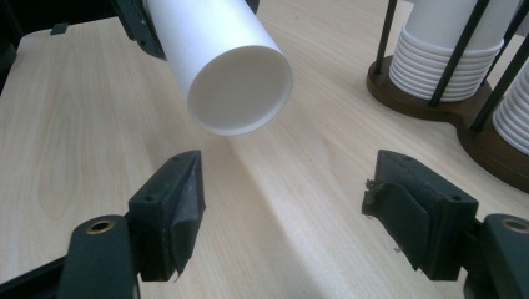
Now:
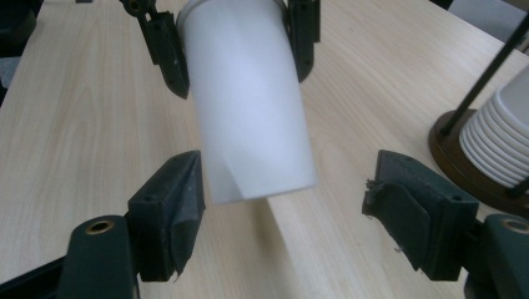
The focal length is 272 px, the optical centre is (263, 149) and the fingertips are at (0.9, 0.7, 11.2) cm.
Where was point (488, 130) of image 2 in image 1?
[404, 57]
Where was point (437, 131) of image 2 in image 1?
[370, 73]
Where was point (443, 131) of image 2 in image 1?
[375, 72]
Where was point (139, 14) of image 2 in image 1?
out of view
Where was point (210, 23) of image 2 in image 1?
out of view
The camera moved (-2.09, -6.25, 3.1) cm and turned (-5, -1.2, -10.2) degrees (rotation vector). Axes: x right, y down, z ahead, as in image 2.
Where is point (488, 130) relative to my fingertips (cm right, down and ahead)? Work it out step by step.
In image 1: (404, 57)
Lens distortion: small
With the camera's turn undone = (404, 57) rotated by (5, 1.2, 10.2) degrees = (433, 57)
Shift in y = 57 - 130 = -73 px
Pixels from centre = 57 - 149 = -92 px
Depth = (focal length · move down - pixels from centre · move ahead) / shift = (272 · (-6.25) - (-92) · 3.1) / (-73) = (-1700 - (-285.2)) / (-73) = -1414.8 / (-73) = 19.4 cm
Right of the camera ≈ 16.2 cm
Down from the camera ≈ -1.4 cm
From the fingertips = (right, down, depth) - fingertips = (16.2, -1.4, 19.4) - (0.9, 0.7, 11.2) = (15.3, -2.1, 8.2) cm
If I closed now, would that point be between the fingertips? no
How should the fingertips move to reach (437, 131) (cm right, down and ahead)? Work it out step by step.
In image 1: (370, 73)
Lens distortion: small
With the camera's turn undone = (370, 73) rotated by (5, 1.2, 10.2) degrees = (394, 68)
Shift in y = 68 - 131 = -63 px
Pixels from centre = 68 - 149 = -81 px
Depth = (focal length · move down - pixels from centre · move ahead) / shift = (272 · (-6.25) - (-81) · 3.1) / (-63) = (-1700 - (-251.1)) / (-63) = -1448.9 / (-63) = 23.0 cm
Right of the camera = (x - centre x) · depth / focal length = (437 - 263) · 23.0 / 272 = 14.7 cm
Down from the camera = (y - centre y) · depth / focal length = (131 - 149) · 23.0 / 272 = -1.5 cm
From the fingertips = (right, down, depth) - fingertips = (14.7, -1.5, 23.0) - (0.9, 0.7, 11.2) = (13.8, -2.2, 11.8) cm
If I closed now, would that point be between the fingertips? no
